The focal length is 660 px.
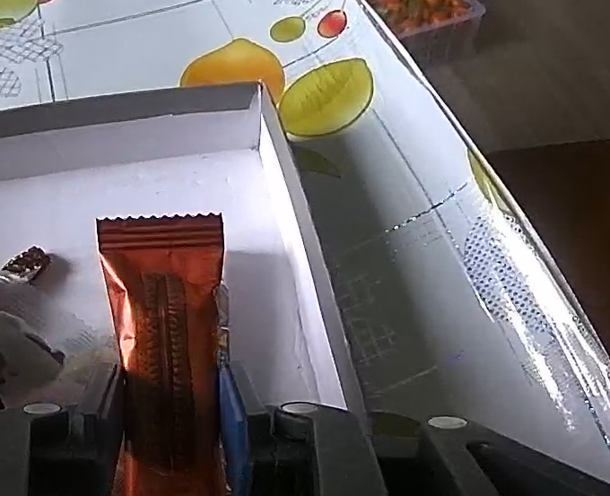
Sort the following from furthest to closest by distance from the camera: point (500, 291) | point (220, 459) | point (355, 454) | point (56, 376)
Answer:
point (500, 291)
point (56, 376)
point (220, 459)
point (355, 454)

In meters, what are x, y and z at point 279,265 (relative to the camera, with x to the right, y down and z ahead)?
(-0.010, 0.007, 0.262)

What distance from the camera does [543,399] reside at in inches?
8.63

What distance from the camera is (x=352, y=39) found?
1.037ft

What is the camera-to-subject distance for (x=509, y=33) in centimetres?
161.2

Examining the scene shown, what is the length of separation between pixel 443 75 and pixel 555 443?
137.4 centimetres

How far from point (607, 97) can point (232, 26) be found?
4.712 feet

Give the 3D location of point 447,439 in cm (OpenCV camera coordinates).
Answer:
(2.0, 2.6, 8.8)

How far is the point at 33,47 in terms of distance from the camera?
338mm

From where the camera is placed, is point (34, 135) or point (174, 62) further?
point (174, 62)

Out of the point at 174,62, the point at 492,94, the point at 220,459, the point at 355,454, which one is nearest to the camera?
the point at 355,454

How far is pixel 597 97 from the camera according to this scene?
1513 millimetres

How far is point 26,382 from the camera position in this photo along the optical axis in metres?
0.18

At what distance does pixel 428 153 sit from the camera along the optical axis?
274 mm

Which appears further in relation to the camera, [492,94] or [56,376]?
[492,94]

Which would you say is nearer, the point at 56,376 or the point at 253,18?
the point at 56,376

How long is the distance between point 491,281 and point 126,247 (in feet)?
0.47

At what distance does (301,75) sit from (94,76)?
10.7cm

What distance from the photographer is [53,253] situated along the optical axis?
257mm

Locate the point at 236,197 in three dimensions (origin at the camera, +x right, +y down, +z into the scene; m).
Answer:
(-0.029, -0.021, 0.281)

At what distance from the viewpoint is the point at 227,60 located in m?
0.34

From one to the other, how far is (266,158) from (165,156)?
0.05 meters

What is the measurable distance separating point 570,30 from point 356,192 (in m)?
1.66
